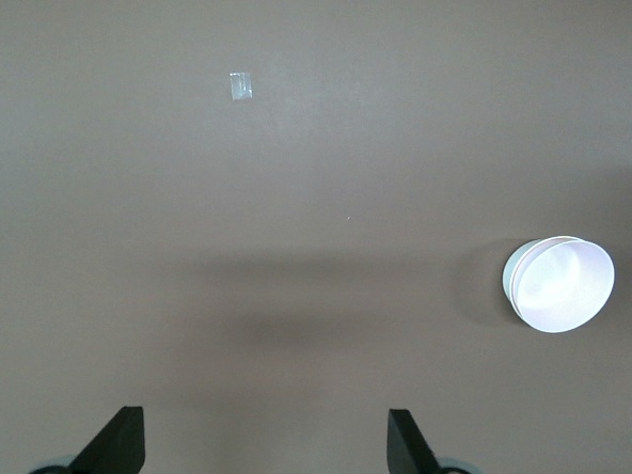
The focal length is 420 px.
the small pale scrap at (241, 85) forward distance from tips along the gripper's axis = 35.8 centimeters
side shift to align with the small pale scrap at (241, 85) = Left 5.3 centimeters
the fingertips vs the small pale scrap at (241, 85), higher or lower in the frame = Lower
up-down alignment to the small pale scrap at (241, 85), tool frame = Up 24.4 centimeters
